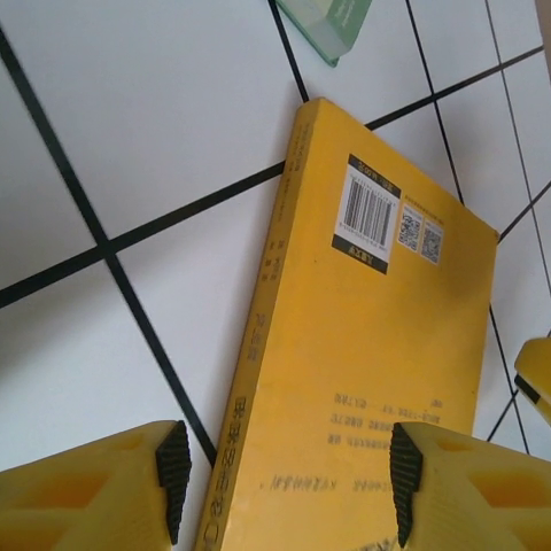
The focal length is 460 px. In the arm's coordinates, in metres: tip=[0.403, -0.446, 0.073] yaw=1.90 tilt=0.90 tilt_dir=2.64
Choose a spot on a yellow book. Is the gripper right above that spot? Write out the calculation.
Yellow book: pixel (378, 333)
Spot straight below the gripper: (158, 405)
Error right in the picture: about 0.086 m
Error up in the picture: about 0.020 m
Picture right, in the arm's axes = (cos(yaw), sin(yaw)) = (cos(1.90), sin(1.90)) = (-0.323, 0.946)
Picture up, in the arm's axes = (-sin(yaw), cos(yaw)) = (-0.946, -0.323)
Move = error right * picture right + error up * picture up = 0.086 * (-0.323, 0.946) + 0.020 * (-0.946, -0.323) = (-0.047, 0.075) m
New position = tip + move = (0.403, -0.446) + (-0.047, 0.075) = (0.356, -0.371) m
Distance to move = sqrt((-0.047)^2 + 0.075^2) = 0.089 m
Lined up (within 0.02 m)? 0.089 >= 0.02, so no
